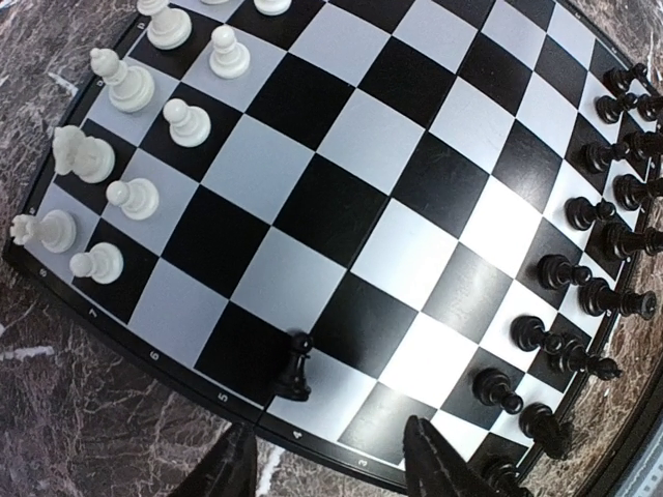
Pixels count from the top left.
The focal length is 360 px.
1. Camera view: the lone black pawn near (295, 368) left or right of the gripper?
left
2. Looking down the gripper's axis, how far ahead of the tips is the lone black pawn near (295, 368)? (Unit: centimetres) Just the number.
3.1
